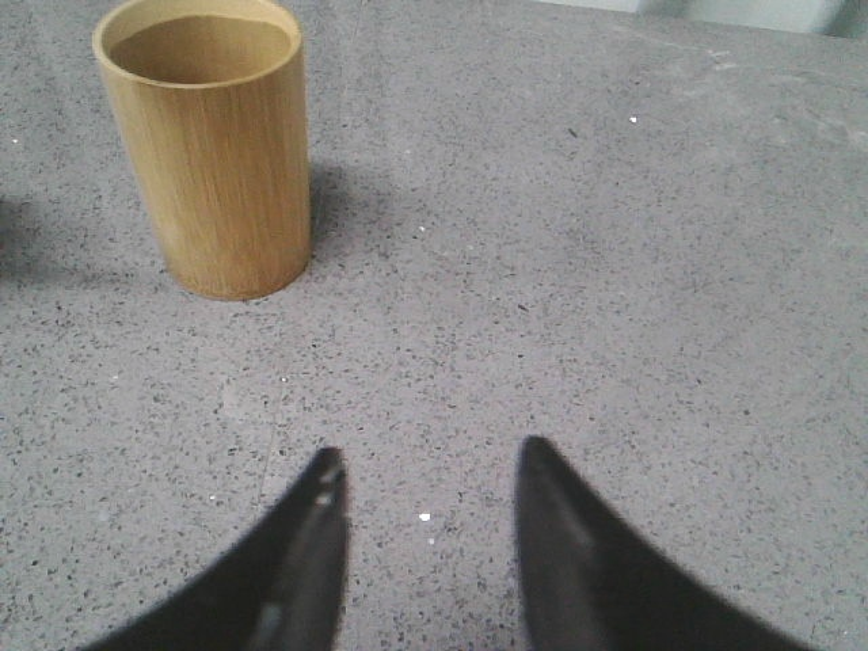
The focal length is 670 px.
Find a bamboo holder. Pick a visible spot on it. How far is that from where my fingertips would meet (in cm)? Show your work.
Where the fingertips would meet: at (446, 493), depth ≈ 11.7 cm
Bamboo holder: at (200, 60), depth ≈ 31.5 cm
Ahead = object depth - fingertip depth = 31.5 - 11.7 = 19.8 cm
Right of the fingertips ≈ -11.0 cm
Down from the fingertips ≈ -14.9 cm
Straight-line distance = sqrt(ahead^2 + right^2 + down^2) = sqrt(19.8^2 + (-11.0)^2 + (-14.9)^2) = 27.1 cm
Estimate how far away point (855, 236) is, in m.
0.438
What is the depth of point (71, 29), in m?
0.491
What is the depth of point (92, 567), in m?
0.263
